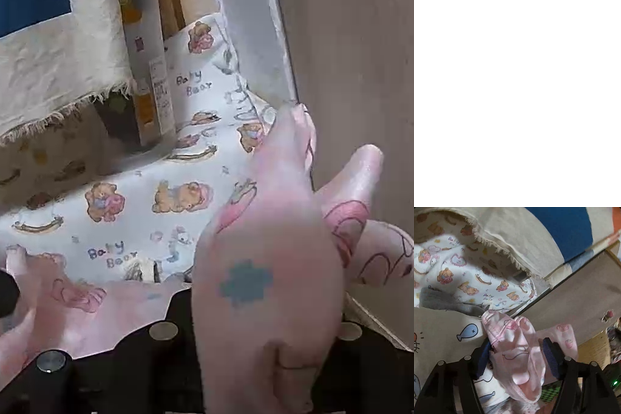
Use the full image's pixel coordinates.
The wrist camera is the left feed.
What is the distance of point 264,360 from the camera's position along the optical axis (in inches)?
2.90

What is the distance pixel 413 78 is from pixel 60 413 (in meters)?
0.187

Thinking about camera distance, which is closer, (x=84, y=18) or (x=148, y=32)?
(x=84, y=18)

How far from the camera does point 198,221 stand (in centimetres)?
29.4

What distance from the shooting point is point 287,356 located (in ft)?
0.241

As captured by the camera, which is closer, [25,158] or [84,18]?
[84,18]

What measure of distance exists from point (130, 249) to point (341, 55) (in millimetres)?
205

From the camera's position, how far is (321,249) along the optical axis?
0.087 meters

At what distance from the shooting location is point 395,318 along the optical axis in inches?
9.66

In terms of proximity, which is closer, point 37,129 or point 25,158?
point 37,129

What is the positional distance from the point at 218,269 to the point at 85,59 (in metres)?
0.148

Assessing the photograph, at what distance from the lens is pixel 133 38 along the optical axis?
23.0 cm

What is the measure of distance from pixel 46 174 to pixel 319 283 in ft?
0.954

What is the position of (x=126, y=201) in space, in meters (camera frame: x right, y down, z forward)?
(-0.061, -0.004, 0.275)

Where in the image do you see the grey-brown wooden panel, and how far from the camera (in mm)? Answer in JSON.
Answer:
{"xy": [406, 56], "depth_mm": 150}

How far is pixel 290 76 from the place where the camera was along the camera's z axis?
10.67 inches

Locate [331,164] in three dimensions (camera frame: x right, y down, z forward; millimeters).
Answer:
(90, -30, 260)

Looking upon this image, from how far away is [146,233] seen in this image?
28.6 cm
